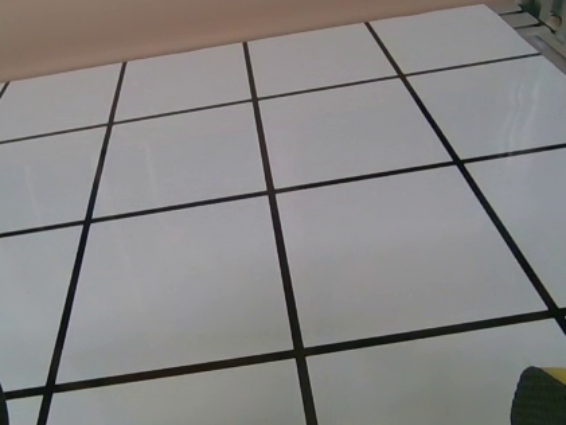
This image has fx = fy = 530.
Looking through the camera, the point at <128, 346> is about 217 mm away.
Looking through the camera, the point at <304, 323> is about 218 mm away.
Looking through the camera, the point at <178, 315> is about 227 mm away.
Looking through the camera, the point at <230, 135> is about 328 mm away.
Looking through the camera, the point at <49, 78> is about 419 mm away.
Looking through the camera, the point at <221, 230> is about 265 mm away.
